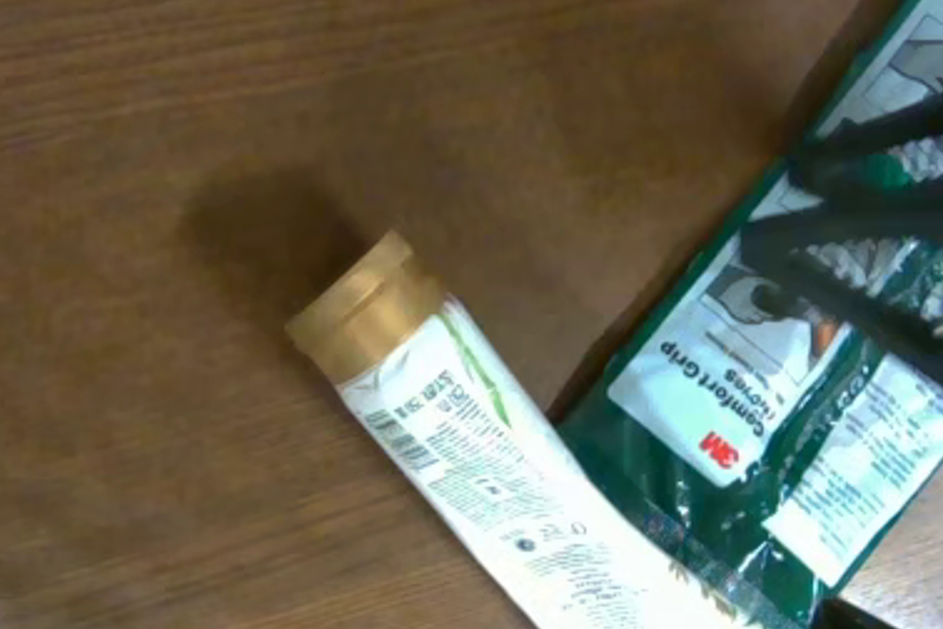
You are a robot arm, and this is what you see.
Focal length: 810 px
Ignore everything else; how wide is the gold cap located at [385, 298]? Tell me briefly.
The real width of the gold cap located at [385, 298] is roughly 2.6cm.

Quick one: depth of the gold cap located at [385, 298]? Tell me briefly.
The gold cap located at [385, 298] is at a depth of 23.9cm.

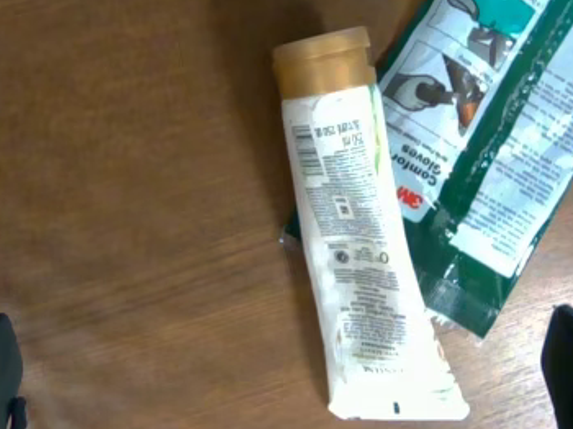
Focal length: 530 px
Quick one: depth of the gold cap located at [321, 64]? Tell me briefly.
The gold cap located at [321, 64] is at a depth of 24.0cm.

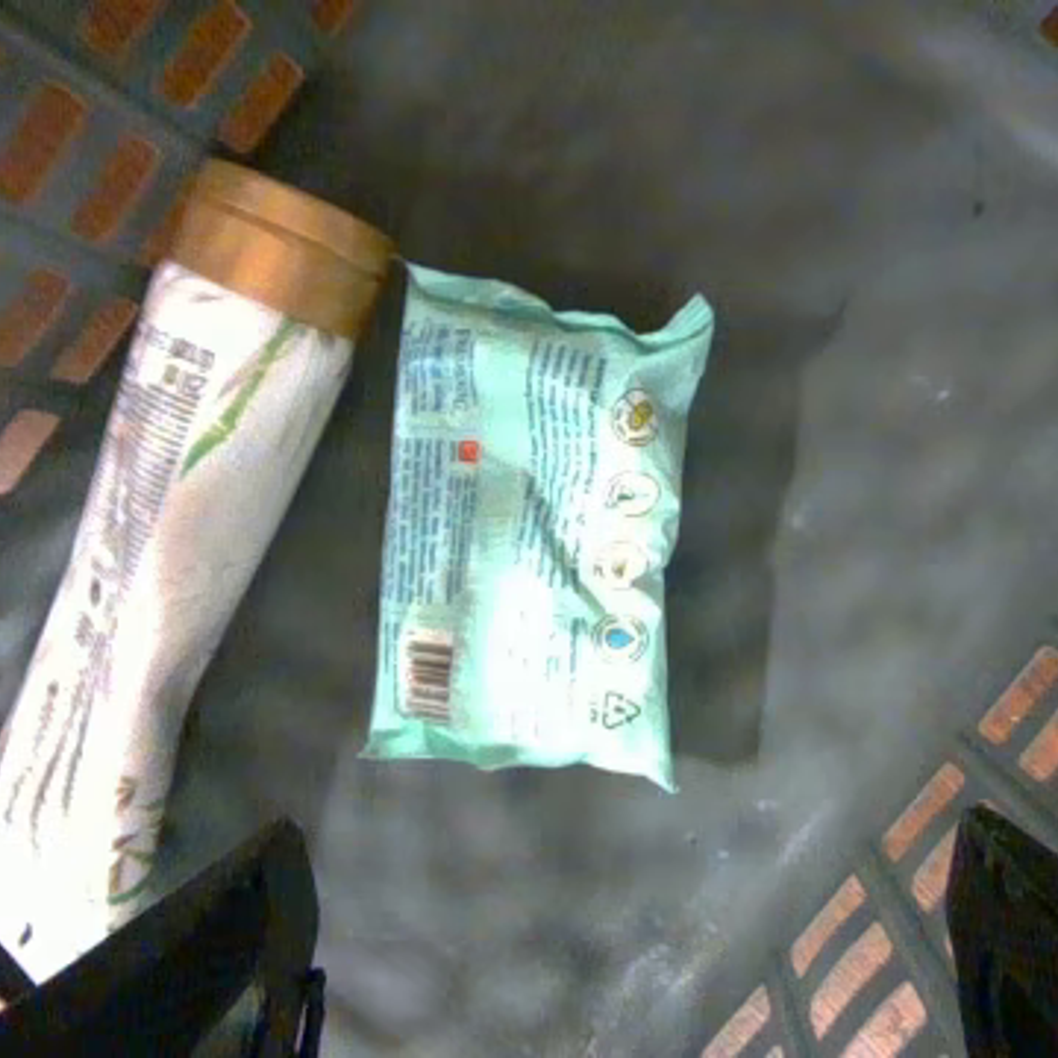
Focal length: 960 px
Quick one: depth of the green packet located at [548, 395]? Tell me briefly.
The green packet located at [548, 395] is at a depth of 21.3cm.

